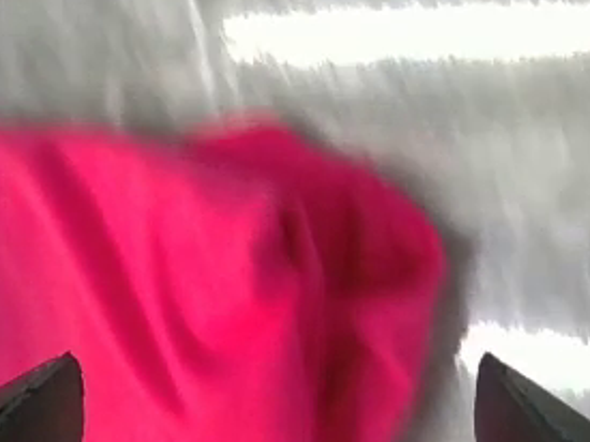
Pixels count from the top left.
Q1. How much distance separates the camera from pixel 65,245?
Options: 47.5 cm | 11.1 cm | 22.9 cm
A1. 22.9 cm

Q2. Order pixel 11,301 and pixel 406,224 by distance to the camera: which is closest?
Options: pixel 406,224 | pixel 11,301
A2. pixel 406,224

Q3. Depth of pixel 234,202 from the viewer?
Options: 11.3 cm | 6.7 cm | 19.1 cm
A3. 19.1 cm

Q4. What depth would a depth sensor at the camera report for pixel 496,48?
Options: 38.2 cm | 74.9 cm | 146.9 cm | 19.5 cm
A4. 19.5 cm

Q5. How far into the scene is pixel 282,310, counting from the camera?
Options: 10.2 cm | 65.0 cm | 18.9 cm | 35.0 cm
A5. 18.9 cm

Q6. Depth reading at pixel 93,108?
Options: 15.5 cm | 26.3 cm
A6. 26.3 cm

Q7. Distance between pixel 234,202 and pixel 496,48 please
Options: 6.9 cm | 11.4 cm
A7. 6.9 cm

